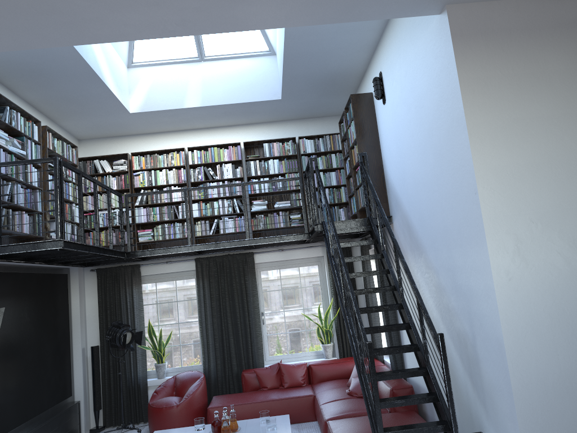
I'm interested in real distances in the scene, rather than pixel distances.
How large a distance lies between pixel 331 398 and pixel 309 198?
106 inches

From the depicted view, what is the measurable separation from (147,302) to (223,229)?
1733 mm

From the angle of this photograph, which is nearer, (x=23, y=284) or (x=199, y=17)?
(x=199, y=17)

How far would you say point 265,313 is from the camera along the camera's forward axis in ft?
26.4

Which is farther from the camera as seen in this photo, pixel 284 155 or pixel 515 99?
pixel 284 155

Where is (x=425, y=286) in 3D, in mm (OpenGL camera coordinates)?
(1388, -910, -5071)

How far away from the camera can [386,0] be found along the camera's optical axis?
3.67m

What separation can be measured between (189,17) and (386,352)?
3.25 metres

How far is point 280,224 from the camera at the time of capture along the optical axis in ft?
25.8

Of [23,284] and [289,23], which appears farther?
[23,284]

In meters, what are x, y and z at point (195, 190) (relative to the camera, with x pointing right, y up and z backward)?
(-1.36, 0.09, -7.27)

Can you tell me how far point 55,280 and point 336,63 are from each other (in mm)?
4933

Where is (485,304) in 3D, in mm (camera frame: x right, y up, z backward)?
(1445, -788, -3654)

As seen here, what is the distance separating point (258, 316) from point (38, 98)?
4397mm

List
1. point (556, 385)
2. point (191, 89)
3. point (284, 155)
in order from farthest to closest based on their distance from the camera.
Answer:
point (284, 155) → point (191, 89) → point (556, 385)

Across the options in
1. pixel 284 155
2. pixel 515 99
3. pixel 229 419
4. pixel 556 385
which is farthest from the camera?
pixel 284 155

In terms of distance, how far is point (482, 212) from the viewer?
3574mm

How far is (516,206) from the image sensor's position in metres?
3.59

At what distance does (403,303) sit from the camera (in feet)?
16.0

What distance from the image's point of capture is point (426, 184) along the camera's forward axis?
15.5 feet

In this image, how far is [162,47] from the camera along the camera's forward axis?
7243 millimetres

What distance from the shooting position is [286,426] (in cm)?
572

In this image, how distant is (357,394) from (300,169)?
366 cm
